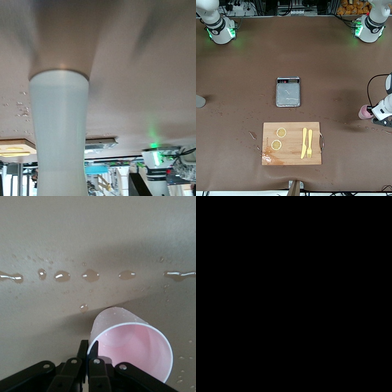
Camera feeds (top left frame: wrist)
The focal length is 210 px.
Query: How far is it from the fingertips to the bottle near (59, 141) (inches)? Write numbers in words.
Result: two inches
